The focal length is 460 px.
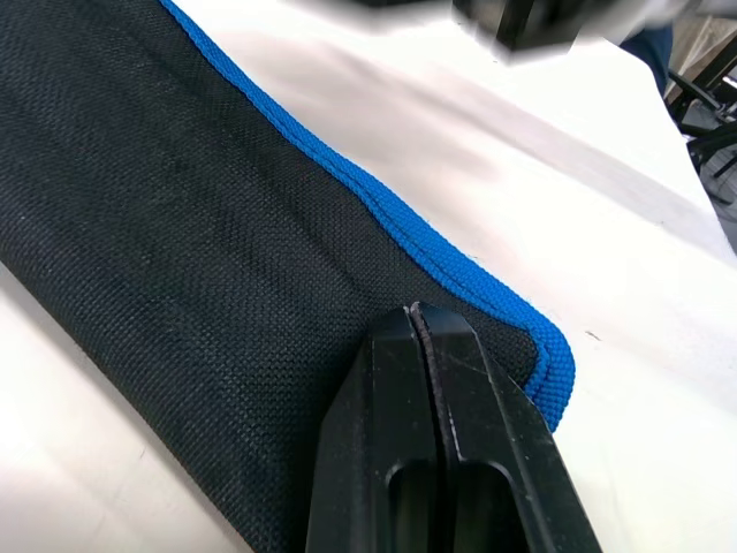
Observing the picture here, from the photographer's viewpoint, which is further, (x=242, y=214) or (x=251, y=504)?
(x=242, y=214)

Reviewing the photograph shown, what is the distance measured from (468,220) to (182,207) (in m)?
0.098

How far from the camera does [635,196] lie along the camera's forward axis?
230 mm

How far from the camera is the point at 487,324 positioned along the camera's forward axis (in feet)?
0.330

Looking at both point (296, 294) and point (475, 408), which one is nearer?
point (475, 408)

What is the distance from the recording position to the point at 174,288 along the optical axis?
8.7 cm

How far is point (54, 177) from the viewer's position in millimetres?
92

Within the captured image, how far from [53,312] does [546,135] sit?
0.228 metres

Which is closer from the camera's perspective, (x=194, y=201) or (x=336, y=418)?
(x=336, y=418)

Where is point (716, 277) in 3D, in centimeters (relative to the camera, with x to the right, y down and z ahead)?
(15.6, 0.1, 20.1)

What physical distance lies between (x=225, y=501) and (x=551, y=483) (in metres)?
0.050

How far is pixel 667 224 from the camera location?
0.733ft

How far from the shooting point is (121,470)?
0.077 m

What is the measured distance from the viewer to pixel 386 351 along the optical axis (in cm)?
7.1

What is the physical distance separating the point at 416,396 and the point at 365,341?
0.049 ft

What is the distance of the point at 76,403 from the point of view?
8.0cm

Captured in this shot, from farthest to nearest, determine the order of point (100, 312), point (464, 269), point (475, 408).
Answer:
point (464, 269) → point (100, 312) → point (475, 408)

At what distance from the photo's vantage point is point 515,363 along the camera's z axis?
9.5 cm

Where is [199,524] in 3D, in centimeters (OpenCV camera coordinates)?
(-2.7, 4.0, 7.1)

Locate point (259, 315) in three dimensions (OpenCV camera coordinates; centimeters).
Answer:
(-2.1, 0.8, 8.8)

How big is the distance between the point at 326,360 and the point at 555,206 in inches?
5.69

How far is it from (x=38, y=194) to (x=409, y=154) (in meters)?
0.121

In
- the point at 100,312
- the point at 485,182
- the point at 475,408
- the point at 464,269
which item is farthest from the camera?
the point at 485,182
